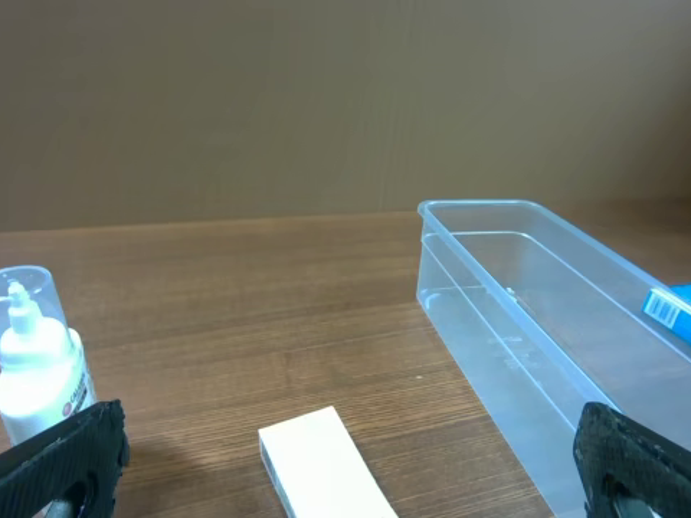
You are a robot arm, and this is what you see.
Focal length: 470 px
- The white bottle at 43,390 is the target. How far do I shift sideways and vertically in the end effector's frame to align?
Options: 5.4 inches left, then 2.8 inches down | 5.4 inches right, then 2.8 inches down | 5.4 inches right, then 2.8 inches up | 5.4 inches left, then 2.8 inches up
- 5.4 inches left, then 2.8 inches down
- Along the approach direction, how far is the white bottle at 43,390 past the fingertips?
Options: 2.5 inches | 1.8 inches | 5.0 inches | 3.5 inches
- 3.5 inches
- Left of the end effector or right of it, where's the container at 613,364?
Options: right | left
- right
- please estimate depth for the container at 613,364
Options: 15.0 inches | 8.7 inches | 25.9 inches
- 15.0 inches
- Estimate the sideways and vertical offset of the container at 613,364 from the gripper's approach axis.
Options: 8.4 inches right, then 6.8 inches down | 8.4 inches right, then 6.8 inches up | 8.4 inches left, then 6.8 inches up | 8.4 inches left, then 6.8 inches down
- 8.4 inches right, then 6.8 inches down
